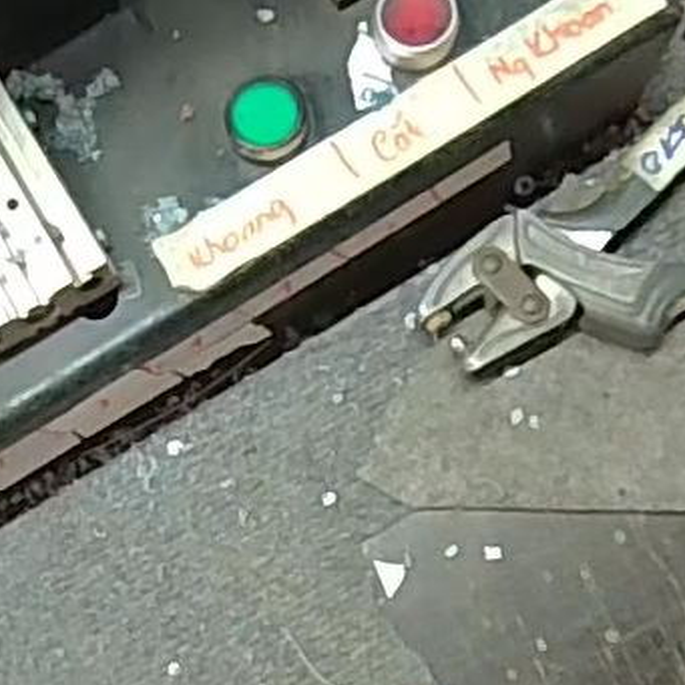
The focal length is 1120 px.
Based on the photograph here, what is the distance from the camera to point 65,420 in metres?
0.414

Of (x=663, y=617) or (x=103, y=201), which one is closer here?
(x=103, y=201)

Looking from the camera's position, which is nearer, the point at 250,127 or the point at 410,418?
the point at 250,127

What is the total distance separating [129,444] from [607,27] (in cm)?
24.0

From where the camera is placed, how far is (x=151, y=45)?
0.407 metres

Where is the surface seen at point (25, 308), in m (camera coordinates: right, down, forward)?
(-0.105, -0.011, 0.365)

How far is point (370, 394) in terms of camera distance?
18.00 inches

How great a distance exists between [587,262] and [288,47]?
13.9 centimetres

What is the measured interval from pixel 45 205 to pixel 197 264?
0.055 m

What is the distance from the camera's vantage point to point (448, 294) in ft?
1.454

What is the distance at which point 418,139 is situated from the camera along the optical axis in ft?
1.301

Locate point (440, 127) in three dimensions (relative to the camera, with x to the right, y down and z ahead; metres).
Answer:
(0.033, -0.074, 0.397)

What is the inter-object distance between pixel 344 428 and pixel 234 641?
9.6cm

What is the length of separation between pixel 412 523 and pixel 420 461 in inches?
0.98

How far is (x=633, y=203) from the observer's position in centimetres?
45.1

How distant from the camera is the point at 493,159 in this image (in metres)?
0.425

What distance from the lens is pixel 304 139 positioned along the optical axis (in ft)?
1.297

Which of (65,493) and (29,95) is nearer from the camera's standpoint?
(29,95)

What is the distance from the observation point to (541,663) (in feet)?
1.432

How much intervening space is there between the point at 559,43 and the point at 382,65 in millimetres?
61

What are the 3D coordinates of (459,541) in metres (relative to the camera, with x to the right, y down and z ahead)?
(0.045, 0.078, 0.445)
